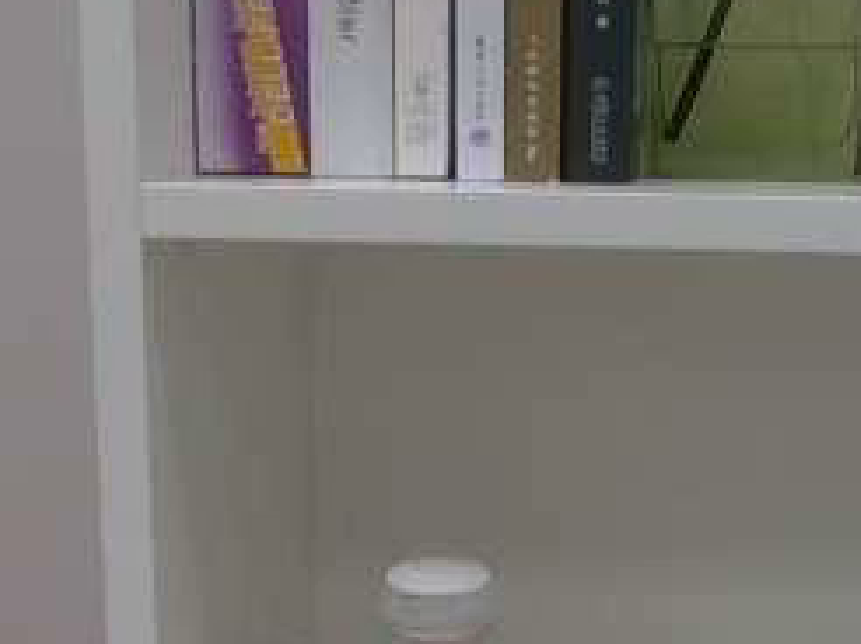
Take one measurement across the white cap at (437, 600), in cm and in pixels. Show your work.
True span ~ 3.9 cm
Edges: (383, 600), (491, 600)
Apparent span = 491 - 383 = 108 px
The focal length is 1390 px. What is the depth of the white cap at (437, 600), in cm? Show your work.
Distance = focal length * true span / apparent span = 1390 * 3.9 / 108 = 50.2 cm
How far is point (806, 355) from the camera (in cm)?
69.8
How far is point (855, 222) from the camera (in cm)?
44.6
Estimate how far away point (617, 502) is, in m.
0.716
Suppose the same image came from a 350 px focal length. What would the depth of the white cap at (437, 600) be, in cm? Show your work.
Distance = focal length * true span / apparent span = 350 * 3.9 / 108 = 12.6 cm
